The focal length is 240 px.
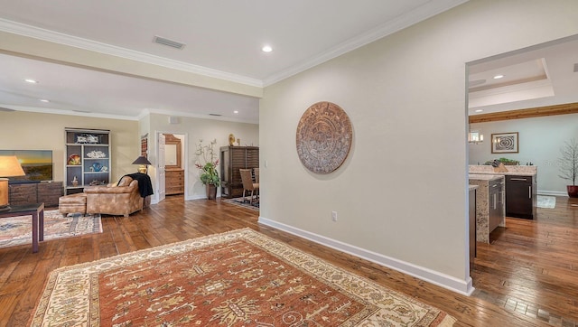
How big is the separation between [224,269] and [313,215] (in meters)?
1.48

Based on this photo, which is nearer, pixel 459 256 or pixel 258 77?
pixel 459 256

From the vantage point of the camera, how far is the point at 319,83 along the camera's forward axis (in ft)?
11.3

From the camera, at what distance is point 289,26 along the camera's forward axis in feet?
8.71

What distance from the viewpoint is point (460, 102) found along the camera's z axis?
7.06ft

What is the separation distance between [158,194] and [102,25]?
520 cm

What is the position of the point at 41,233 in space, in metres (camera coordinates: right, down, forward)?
(-3.61, 1.02, 3.56)

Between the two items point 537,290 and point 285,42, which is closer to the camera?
point 537,290

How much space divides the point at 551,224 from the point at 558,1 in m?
4.23

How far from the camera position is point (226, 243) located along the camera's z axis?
135 inches

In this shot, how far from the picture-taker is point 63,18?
246 centimetres

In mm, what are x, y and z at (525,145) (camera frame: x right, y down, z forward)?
(7381, -550, 7645)

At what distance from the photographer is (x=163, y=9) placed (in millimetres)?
2336

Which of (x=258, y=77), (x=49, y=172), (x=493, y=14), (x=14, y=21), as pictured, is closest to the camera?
(x=493, y=14)

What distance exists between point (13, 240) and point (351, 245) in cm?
486

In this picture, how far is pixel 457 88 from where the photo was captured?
2.17 metres

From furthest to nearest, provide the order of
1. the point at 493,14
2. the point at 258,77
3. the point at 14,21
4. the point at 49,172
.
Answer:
the point at 49,172
the point at 258,77
the point at 14,21
the point at 493,14

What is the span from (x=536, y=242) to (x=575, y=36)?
9.62ft

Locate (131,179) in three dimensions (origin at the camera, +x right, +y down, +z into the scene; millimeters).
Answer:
(-3516, 353, 5457)

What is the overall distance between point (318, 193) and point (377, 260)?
1.14 metres

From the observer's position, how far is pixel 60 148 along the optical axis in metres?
7.01

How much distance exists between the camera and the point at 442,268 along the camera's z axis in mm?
2293

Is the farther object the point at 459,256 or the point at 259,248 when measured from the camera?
the point at 259,248
